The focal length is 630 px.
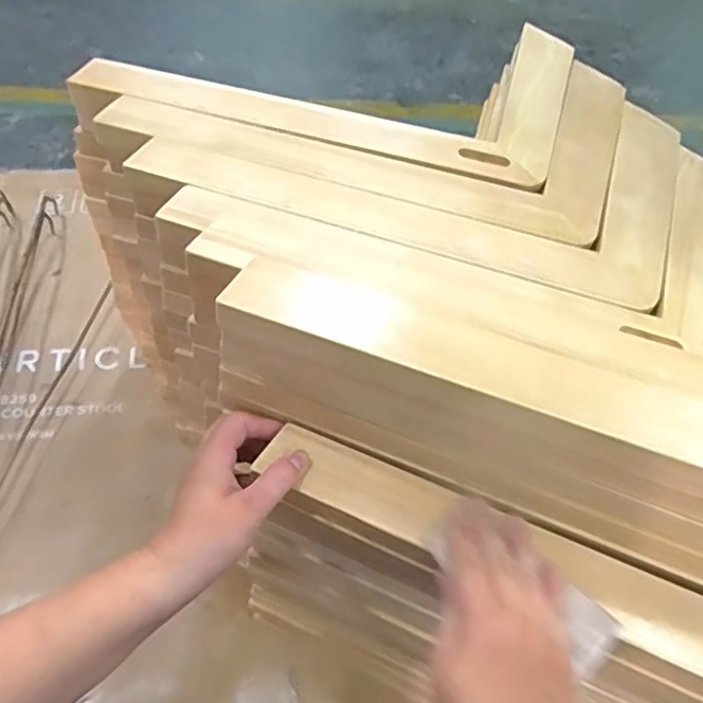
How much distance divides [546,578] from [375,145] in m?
0.392

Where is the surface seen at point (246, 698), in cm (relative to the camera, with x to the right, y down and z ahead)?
(-12.2, 40.1, 73.0)

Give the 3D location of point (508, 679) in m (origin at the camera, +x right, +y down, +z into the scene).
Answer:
(0.085, 0.177, 0.341)

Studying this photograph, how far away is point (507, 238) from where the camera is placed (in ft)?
1.725

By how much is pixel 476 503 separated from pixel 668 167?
396 mm

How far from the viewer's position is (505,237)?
0.527m

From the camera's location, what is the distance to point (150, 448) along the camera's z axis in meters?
0.867

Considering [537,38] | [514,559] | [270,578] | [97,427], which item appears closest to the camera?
[514,559]

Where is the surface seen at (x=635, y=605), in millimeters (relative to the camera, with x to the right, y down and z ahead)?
(185, 165, 411)

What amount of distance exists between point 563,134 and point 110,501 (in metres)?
0.697

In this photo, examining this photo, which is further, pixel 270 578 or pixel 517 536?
pixel 270 578

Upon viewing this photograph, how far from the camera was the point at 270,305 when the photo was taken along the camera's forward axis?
1.249 feet

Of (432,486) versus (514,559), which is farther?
(432,486)

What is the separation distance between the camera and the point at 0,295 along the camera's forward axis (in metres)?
0.977

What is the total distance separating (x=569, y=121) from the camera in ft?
2.080

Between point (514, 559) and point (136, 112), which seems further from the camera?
point (136, 112)

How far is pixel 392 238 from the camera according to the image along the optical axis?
0.509 meters

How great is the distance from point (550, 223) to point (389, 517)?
11.35 inches

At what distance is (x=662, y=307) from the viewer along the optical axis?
498 millimetres

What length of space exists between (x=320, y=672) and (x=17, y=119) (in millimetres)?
2185

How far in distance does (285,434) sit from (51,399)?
585mm

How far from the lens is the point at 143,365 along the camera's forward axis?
959 mm

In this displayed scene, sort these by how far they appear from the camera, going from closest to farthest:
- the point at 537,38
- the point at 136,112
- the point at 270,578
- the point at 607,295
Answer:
the point at 607,295 → the point at 136,112 → the point at 270,578 → the point at 537,38
